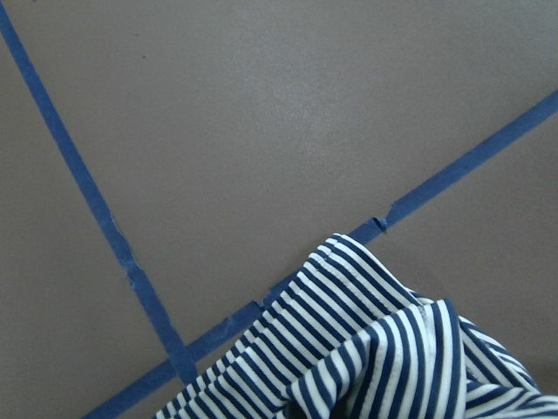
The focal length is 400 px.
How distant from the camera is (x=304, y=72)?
257 mm

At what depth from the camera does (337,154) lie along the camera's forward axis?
23.5 cm

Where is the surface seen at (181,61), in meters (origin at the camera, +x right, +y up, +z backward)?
(-0.067, 0.099, -0.273)

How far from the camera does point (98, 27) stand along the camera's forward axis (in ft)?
0.959

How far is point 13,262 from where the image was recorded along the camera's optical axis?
0.785ft

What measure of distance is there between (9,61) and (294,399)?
0.996 feet

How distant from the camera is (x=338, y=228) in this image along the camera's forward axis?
0.220 m

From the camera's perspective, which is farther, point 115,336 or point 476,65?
point 476,65

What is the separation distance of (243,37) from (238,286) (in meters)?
0.167

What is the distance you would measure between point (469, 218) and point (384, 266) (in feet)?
0.170

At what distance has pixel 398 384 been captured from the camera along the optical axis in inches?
6.37

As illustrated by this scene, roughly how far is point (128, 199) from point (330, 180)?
0.121 metres

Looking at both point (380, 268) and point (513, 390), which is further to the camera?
point (380, 268)

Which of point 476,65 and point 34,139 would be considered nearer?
point 476,65

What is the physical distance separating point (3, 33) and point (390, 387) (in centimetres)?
35.5

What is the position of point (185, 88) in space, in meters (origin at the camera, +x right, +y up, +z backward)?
(-0.062, 0.079, -0.265)

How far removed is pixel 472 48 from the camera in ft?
0.812

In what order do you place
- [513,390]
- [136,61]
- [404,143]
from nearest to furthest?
[513,390]
[404,143]
[136,61]

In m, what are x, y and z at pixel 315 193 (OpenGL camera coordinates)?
(0.020, 0.008, -0.229)

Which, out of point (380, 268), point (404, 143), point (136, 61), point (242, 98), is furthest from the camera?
point (136, 61)

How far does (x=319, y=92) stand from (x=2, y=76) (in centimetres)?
22.9

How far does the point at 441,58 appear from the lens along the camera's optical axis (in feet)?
0.813

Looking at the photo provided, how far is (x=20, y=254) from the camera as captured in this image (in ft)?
0.789
